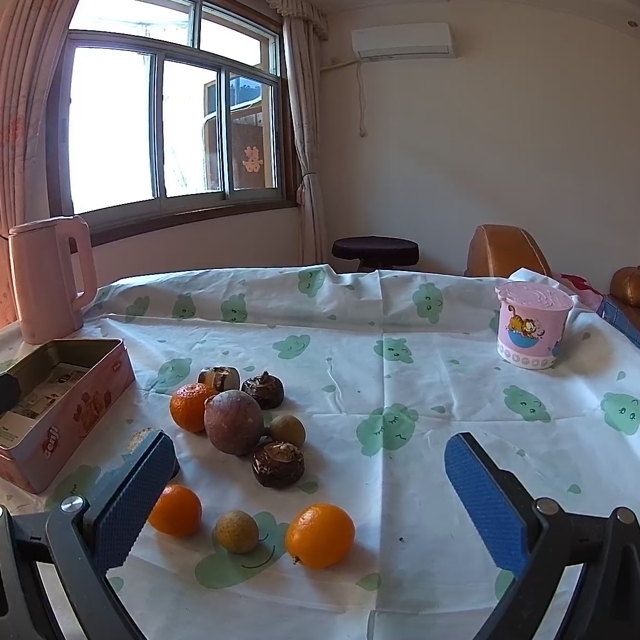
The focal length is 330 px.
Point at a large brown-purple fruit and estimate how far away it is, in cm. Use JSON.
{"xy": [232, 414], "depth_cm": 22.1}
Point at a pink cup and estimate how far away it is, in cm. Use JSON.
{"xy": [533, 311], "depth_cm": 29.6}
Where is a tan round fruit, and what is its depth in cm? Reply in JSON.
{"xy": [235, 531], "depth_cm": 15.5}
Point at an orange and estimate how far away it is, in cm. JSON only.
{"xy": [321, 533], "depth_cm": 14.6}
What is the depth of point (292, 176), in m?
2.24
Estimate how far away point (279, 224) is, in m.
2.21
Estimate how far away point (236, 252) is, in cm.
190.2
